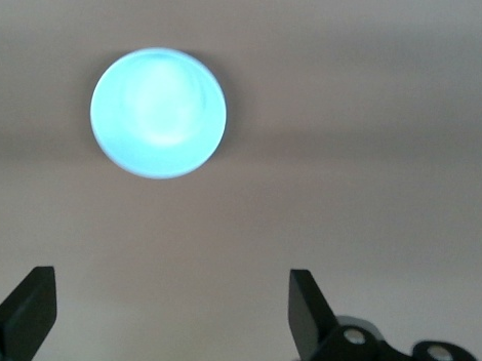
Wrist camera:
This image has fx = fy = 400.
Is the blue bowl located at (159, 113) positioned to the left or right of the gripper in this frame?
left

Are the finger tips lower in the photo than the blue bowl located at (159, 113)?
yes

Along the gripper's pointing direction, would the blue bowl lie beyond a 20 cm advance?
yes

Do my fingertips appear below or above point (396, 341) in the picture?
above

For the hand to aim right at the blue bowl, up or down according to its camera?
up

